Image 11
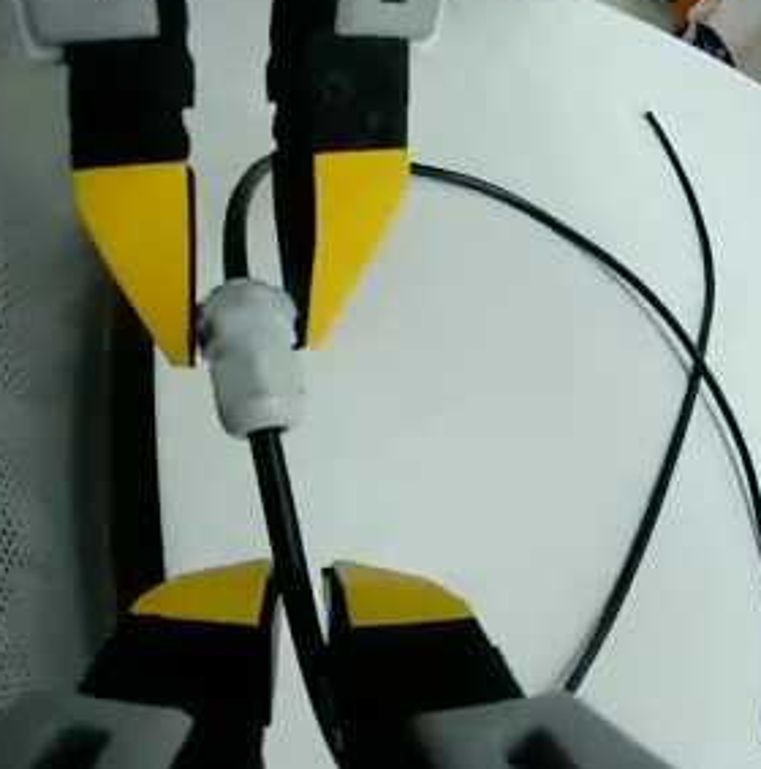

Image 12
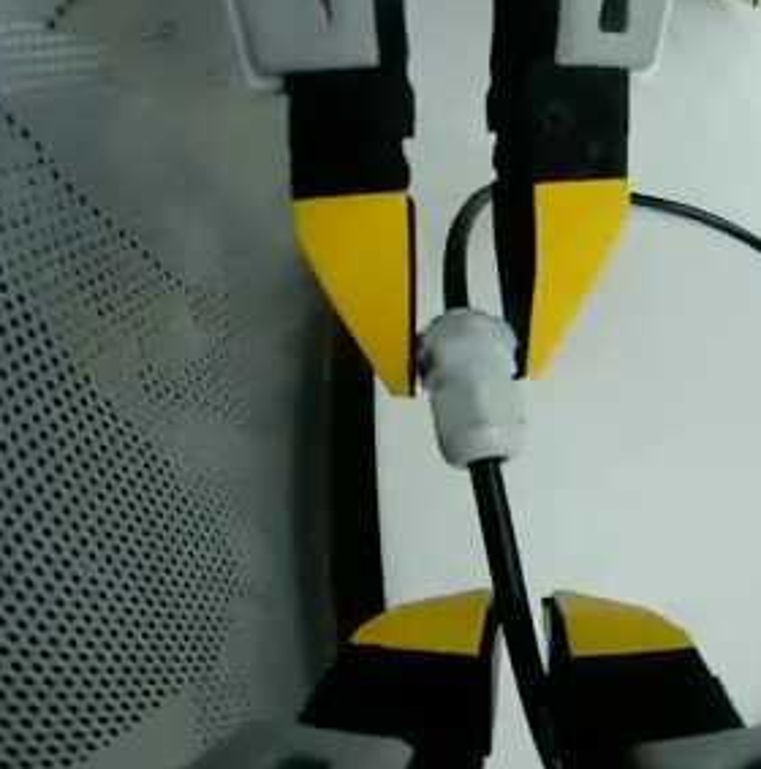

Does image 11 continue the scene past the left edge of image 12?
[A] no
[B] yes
A
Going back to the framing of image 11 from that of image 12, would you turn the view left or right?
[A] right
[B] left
A
